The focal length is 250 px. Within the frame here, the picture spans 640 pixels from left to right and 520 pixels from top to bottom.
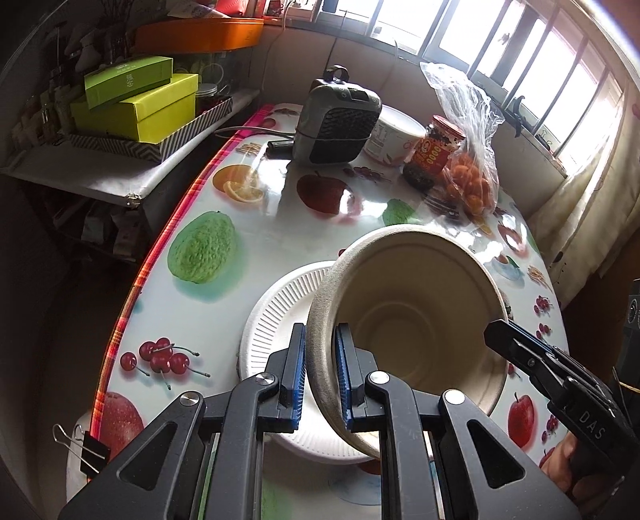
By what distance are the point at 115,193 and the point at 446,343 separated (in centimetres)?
42.1

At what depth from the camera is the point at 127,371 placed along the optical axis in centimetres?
15.2

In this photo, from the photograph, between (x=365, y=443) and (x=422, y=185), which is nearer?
(x=365, y=443)

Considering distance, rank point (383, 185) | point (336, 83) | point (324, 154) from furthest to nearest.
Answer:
point (383, 185) > point (324, 154) > point (336, 83)

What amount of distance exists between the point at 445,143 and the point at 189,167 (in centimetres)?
45.4

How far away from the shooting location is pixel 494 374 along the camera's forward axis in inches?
4.65

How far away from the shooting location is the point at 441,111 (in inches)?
19.54

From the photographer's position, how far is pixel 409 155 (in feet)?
1.32

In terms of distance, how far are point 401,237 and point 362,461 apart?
0.550ft

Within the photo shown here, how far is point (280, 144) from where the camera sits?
34.4cm

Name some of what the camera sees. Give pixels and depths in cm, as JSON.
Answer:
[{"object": "fruit-print table", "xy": [239, 280], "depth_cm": 22.9}, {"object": "white tub", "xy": [394, 138], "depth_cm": 36.9}, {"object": "red-lidded jar", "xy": [433, 154], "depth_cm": 34.6}, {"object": "tan paper bowl", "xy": [416, 320], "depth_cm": 16.3}, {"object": "small gray heater", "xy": [336, 119], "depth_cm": 27.5}, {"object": "white paper plate", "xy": [276, 320], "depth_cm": 19.0}]

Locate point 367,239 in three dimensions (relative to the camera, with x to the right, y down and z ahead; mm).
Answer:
(25, -15, 125)

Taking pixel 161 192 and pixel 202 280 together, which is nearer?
pixel 202 280

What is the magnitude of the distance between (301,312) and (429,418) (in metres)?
0.15

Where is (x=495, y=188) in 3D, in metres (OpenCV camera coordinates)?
(0.365, -0.165, 0.393)

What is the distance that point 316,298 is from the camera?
108 millimetres

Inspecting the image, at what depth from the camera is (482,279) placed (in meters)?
0.14

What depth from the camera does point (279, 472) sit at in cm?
14.6
